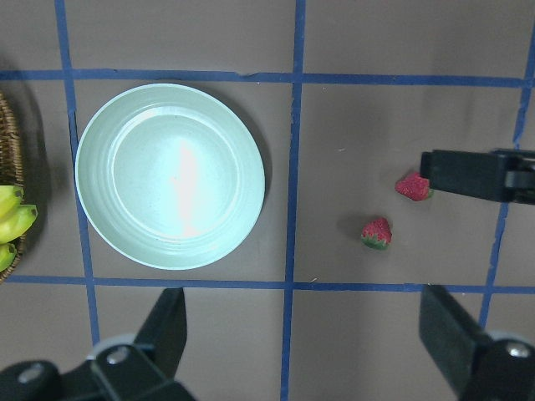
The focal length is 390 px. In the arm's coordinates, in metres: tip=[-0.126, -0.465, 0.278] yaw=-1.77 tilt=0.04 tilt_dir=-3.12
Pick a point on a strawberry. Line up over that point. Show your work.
Strawberry: pixel (376, 237)
Going straight down, the gripper lands at: (287, 172)
Gap right in the picture ≈ 0.095 m
Gap up in the picture ≈ -0.070 m
Picture right, in the arm's axes = (cos(yaw), sin(yaw)) = (cos(-1.77), sin(-1.77)) = (-0.198, -0.980)
Picture up, in the arm's axes = (-sin(yaw), cos(yaw)) = (0.980, -0.198)
Move = gap right × picture right + gap up × picture up = 0.095 × (-0.198, -0.980) + (-0.070) × (0.980, -0.198) = (-0.087, -0.079) m
Target = tip + move = (-0.126, -0.465) + (-0.087, -0.079) = (-0.213, -0.544) m
Length of the move = √((-0.087)² + (-0.079)²) = 0.118 m
Lined up already (within 0.02 m)? 0.118 ≥ 0.02, so no
